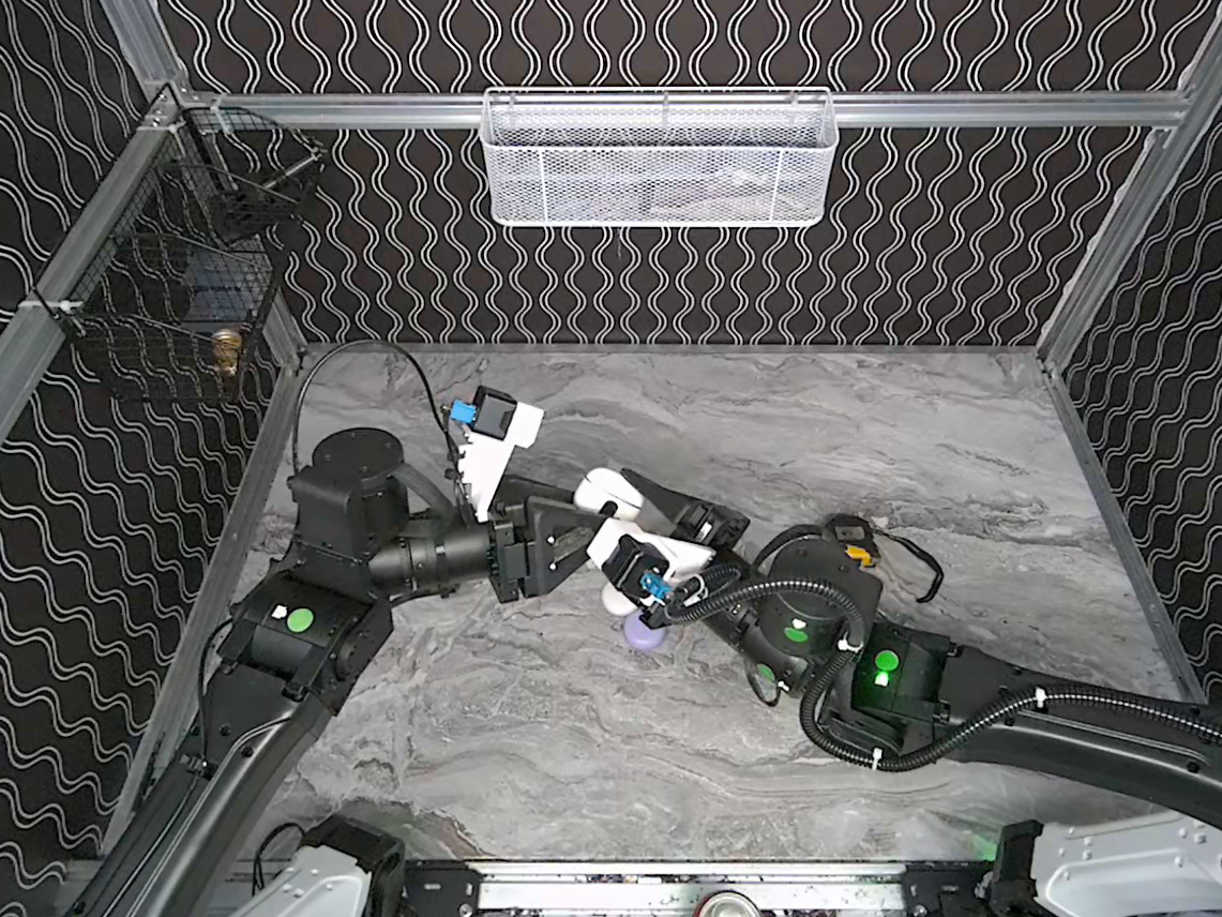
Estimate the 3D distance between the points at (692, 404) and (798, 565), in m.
0.672
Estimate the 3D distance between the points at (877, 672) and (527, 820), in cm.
45.6
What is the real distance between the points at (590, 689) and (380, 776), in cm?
23.8
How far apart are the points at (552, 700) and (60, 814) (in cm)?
48.4
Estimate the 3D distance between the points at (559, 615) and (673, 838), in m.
0.275
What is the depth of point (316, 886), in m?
0.603
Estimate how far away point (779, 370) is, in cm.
120.8
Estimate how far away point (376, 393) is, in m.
1.186
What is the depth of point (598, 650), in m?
0.931
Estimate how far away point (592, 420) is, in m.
1.142
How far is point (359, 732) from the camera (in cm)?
86.9
